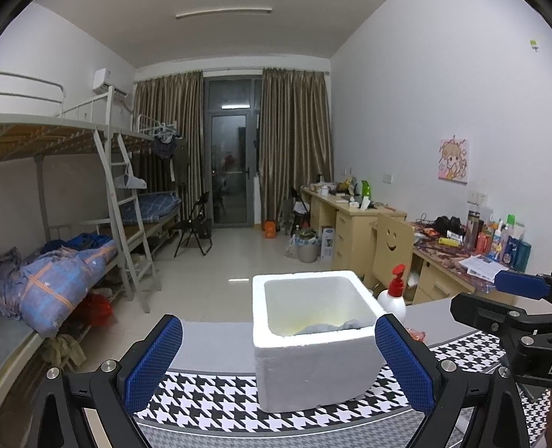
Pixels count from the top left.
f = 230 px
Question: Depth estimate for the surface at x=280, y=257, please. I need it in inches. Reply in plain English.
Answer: The surface at x=280, y=257 lies at roughly 108.8 inches from the camera.

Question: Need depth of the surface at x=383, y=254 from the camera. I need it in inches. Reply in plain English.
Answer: Measured from the camera, the surface at x=383, y=254 is 50.7 inches away.

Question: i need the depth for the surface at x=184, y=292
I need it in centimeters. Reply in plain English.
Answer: The depth of the surface at x=184, y=292 is 194.8 centimeters.

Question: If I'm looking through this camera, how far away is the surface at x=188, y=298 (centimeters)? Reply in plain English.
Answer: From the viewpoint of this photo, the surface at x=188, y=298 is 186.2 centimeters away.

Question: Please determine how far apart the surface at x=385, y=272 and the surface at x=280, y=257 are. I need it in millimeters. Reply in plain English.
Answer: Measured point to point, the surface at x=385, y=272 and the surface at x=280, y=257 are 1618 millimeters apart.

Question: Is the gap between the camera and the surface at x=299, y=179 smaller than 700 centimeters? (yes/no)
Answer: yes

